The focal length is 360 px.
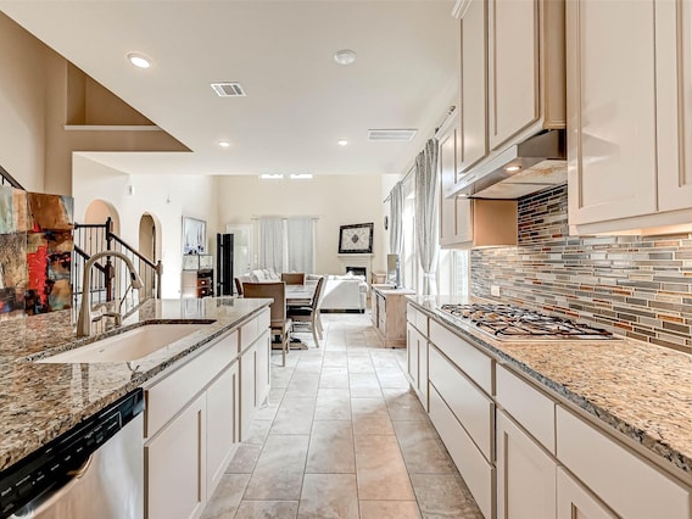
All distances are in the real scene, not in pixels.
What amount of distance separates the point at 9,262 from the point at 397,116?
3.78 m

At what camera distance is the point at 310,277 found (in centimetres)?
919

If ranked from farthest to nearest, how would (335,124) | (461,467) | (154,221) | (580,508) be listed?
(154,221) > (335,124) > (461,467) > (580,508)

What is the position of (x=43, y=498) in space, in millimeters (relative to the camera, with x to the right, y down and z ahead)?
(-588, 465, 689)

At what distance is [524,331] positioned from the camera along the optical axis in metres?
1.57

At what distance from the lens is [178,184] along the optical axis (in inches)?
316

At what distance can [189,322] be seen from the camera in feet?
6.35

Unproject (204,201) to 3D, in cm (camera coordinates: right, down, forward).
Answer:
(-381, -155, 961)

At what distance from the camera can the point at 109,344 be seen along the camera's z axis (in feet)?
5.23

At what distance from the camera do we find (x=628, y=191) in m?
1.08

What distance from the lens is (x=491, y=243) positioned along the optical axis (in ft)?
8.18

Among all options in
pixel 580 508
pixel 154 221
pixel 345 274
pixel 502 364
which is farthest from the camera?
pixel 345 274

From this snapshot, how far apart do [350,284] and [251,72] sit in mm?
5746

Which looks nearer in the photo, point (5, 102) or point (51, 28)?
point (51, 28)

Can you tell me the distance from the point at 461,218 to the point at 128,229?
5658 mm

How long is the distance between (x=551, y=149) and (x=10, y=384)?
75.2 inches

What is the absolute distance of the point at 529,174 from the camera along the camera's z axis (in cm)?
176

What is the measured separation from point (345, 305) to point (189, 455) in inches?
263

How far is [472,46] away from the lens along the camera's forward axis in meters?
2.00

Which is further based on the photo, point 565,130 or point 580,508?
point 565,130

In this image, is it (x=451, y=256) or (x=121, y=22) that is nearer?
(x=121, y=22)

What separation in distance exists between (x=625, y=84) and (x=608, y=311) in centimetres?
102

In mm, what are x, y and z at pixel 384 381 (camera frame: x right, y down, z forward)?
(377, 1215, 3608)
